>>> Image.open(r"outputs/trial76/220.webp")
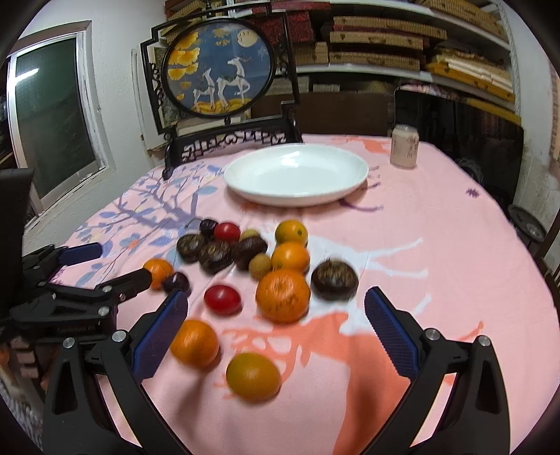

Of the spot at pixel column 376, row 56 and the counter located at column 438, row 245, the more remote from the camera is the spot at pixel column 376, row 56.
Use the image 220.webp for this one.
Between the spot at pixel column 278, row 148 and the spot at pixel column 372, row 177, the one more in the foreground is the spot at pixel column 372, row 177.
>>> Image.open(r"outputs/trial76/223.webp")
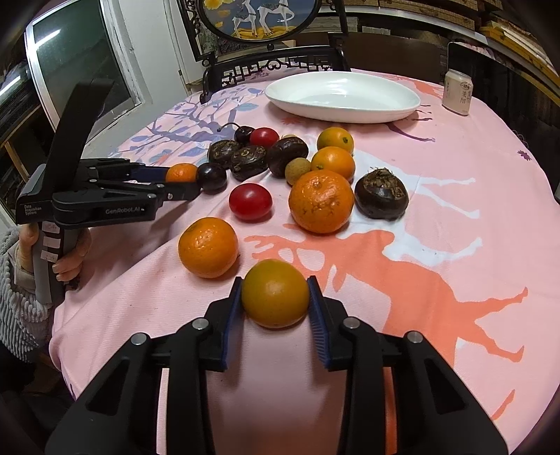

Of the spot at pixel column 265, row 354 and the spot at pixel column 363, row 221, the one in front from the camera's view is the spot at pixel column 265, row 354.
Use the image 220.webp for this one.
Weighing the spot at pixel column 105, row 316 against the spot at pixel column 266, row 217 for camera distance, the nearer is the spot at pixel column 105, row 316.
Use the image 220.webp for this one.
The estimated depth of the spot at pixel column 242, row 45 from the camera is 0.407 m.
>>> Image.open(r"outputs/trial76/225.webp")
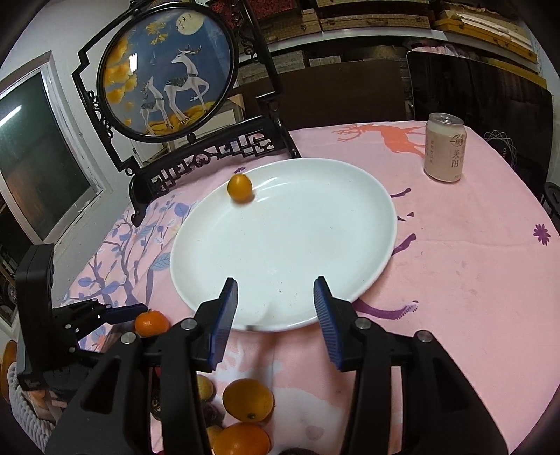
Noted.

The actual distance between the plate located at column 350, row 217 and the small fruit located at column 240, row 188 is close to 0.157 m.
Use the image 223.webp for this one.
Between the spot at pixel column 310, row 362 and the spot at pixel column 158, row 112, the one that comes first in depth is the spot at pixel column 310, row 362.
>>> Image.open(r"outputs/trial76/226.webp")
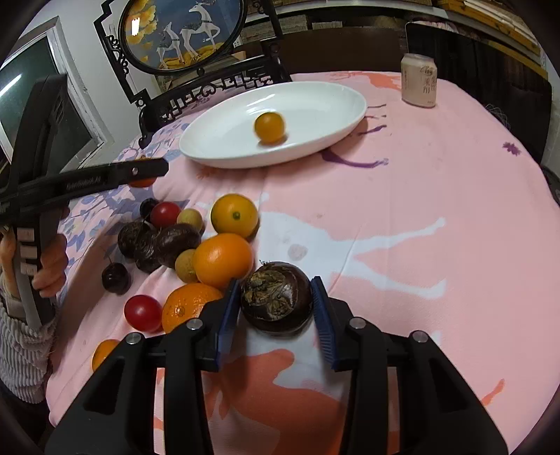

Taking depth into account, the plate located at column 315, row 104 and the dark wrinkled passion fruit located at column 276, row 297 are 0.303 m apart.
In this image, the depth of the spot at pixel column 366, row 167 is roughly 0.187 m.
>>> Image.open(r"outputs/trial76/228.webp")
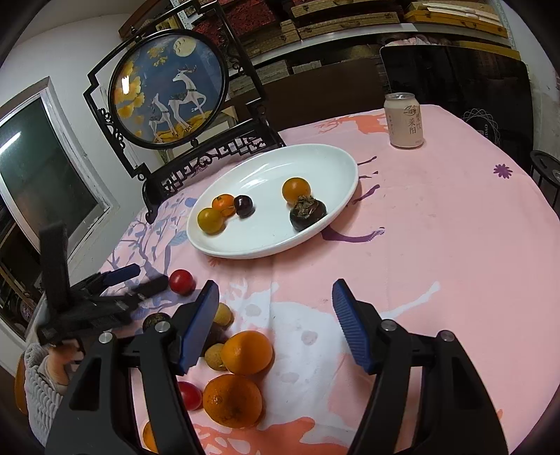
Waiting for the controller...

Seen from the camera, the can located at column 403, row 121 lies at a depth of 0.270 m.
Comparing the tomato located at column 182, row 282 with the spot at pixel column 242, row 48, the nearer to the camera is the tomato located at column 182, row 282.
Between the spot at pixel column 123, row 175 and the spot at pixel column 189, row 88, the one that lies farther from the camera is the spot at pixel column 123, row 175.
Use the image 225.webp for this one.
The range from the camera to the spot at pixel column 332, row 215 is 0.250 m.
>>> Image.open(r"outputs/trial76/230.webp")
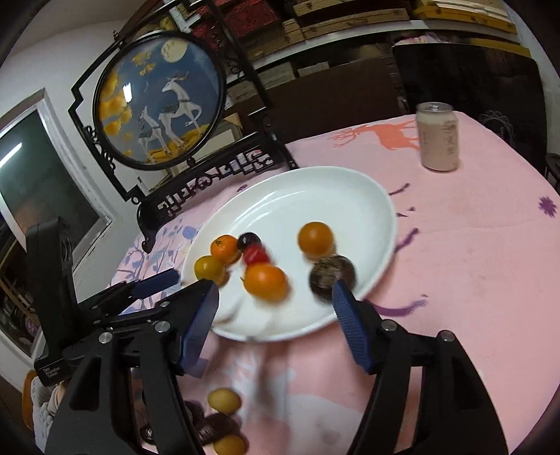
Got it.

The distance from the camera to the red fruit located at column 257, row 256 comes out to 0.220 m.
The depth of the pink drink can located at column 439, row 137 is 0.200 m.
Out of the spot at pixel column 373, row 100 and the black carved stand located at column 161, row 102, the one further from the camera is the spot at pixel column 373, row 100.
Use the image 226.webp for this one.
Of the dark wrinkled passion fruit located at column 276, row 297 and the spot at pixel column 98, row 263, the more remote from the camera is the spot at pixel column 98, row 263.
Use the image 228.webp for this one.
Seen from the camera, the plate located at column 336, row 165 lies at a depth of 0.303 m.
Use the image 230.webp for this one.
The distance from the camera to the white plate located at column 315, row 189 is 0.301 m.
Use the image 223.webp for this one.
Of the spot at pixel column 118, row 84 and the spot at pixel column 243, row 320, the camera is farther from the spot at pixel column 118, row 84.
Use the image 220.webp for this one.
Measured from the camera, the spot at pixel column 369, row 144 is 0.561 m away.
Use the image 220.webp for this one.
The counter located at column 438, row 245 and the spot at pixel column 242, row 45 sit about 0.612 m from each other.
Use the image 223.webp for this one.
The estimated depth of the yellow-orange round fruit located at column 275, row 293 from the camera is 0.098 m.
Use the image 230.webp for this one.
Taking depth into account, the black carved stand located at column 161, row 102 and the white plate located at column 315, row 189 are 0.349 m apart.
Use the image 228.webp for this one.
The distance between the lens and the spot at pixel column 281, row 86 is 0.970 m.
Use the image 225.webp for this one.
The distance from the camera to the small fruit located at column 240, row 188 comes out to 0.301 m.
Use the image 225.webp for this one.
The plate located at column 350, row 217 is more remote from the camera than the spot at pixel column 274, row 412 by 0.119 m.
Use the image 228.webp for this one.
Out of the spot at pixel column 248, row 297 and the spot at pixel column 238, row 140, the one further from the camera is the spot at pixel column 238, row 140.
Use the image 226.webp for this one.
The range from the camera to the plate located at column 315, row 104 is 0.294 m.
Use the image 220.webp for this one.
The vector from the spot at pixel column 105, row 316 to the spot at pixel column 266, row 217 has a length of 0.243 m.
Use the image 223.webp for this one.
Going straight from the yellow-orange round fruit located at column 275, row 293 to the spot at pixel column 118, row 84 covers 1.555 m.
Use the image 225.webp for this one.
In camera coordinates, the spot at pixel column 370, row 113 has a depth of 0.856 m.
